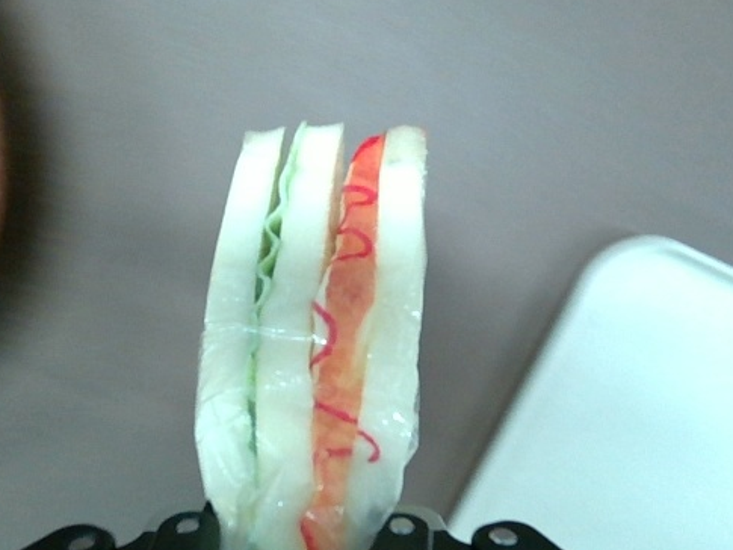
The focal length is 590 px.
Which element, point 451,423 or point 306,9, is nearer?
point 306,9

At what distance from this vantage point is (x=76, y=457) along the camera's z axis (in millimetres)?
313

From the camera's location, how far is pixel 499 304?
0.30 m

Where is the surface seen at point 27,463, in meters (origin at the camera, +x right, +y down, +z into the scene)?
(-0.187, 0.104, 0.313)

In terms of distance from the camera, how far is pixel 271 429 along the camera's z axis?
4.81 inches

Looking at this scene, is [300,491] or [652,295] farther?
[652,295]

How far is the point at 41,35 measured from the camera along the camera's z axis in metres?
0.27

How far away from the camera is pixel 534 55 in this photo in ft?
0.90

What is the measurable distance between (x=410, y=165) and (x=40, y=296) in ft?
0.77

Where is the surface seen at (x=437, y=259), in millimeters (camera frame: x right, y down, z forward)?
(35, -8, 293)

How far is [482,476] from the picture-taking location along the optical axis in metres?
0.31

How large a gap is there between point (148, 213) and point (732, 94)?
282mm

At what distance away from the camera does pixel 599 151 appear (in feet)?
0.93

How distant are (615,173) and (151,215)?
226 millimetres

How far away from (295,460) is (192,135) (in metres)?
0.21

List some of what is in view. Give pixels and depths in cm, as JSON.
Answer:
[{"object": "wrapped white-bread sandwich", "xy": [313, 373], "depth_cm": 12.6}, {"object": "flat cream-beige rectangular tray", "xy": [676, 434], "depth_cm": 30.6}]

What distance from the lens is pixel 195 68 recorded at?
0.28m
